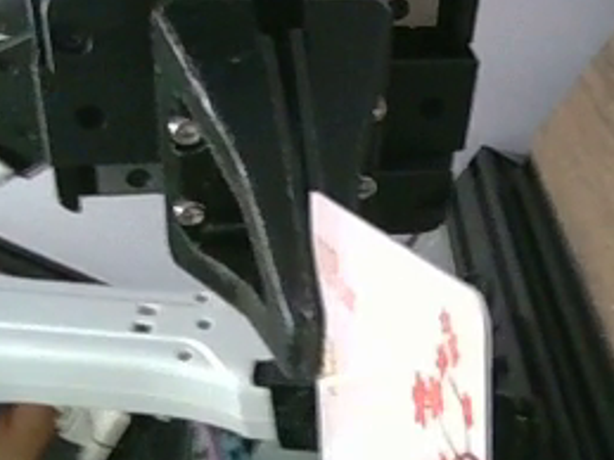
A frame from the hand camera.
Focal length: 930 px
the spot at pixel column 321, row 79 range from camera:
18.3 centimeters
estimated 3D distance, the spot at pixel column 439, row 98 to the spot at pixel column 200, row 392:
25.7 centimeters
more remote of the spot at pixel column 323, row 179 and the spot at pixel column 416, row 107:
the spot at pixel column 416, row 107
